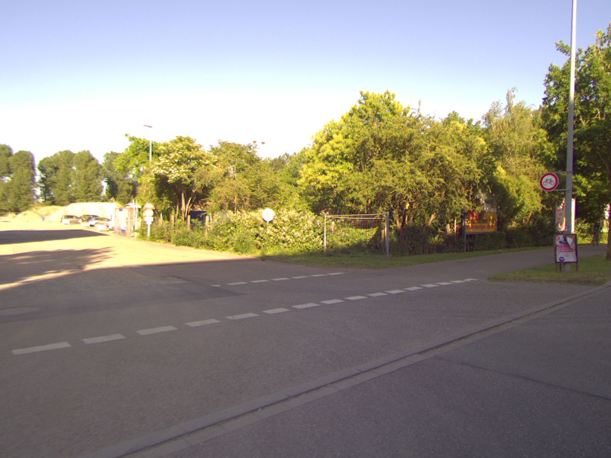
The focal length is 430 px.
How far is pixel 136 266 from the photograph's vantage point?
13.9 m

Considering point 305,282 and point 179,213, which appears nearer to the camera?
point 305,282

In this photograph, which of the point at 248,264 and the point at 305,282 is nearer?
the point at 305,282

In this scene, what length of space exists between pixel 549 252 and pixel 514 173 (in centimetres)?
1174

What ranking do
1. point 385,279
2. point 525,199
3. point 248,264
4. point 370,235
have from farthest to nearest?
point 525,199 > point 370,235 > point 248,264 > point 385,279

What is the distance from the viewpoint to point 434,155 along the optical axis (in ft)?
63.9

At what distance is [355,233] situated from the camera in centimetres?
2194

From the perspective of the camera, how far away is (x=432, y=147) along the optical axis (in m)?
21.3

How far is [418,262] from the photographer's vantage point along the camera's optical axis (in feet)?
51.9

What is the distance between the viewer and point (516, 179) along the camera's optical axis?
94.1ft

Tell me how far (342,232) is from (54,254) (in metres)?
13.2

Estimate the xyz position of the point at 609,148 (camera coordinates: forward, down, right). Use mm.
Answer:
(18706, -3370, 13254)

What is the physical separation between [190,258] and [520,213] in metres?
22.0

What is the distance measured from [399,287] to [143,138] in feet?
93.4

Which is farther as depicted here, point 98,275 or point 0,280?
point 98,275

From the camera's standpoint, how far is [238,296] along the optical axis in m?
8.62

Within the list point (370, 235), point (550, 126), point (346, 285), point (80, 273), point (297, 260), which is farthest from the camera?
point (370, 235)

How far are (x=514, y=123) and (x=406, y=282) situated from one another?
37.2 m

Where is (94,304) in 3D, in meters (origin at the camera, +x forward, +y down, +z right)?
(7.57, 1.28, -3.74)

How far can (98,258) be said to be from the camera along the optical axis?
54.0 feet

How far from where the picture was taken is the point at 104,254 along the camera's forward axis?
1834 centimetres

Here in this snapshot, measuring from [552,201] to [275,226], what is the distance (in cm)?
2090

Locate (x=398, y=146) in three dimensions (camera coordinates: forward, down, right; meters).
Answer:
(24.82, -4.63, 5.41)
